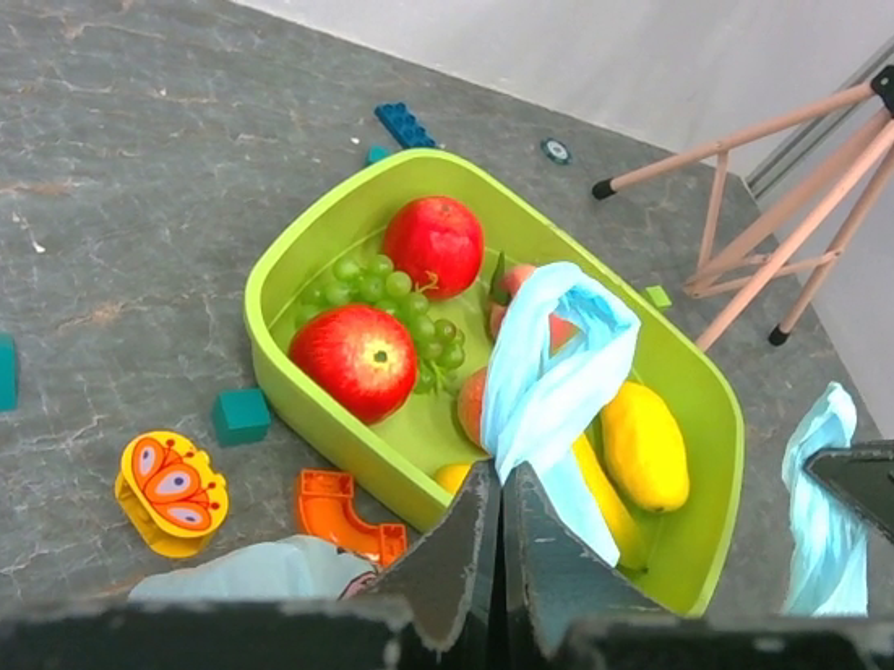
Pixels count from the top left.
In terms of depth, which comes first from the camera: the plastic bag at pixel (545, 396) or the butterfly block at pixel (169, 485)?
The plastic bag is in front.
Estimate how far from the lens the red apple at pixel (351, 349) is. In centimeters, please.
I'd estimate 41.1 centimeters.
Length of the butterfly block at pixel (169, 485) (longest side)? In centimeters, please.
It comes to about 6.6 centimeters.
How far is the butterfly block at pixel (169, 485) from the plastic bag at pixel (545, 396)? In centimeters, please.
It's about 28.5 centimeters.
